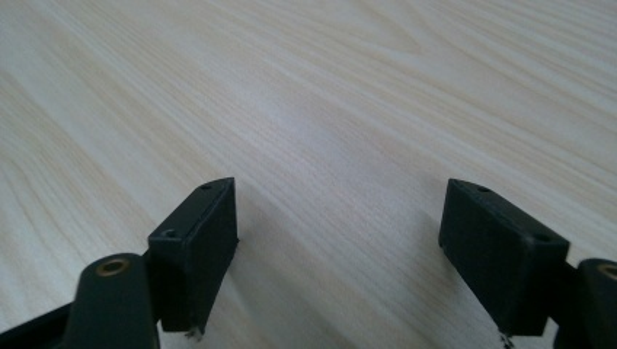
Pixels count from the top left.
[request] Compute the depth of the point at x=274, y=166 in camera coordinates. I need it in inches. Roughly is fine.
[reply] About 5 inches.
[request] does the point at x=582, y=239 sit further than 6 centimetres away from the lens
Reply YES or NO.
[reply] YES.
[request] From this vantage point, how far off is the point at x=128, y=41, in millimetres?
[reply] About 154 millimetres.
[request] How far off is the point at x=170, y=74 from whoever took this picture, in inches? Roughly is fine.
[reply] About 6 inches.
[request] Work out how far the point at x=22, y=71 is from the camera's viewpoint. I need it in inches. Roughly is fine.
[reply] About 6 inches.
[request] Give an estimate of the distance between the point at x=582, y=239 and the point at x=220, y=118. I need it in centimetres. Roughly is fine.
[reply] About 14 centimetres.
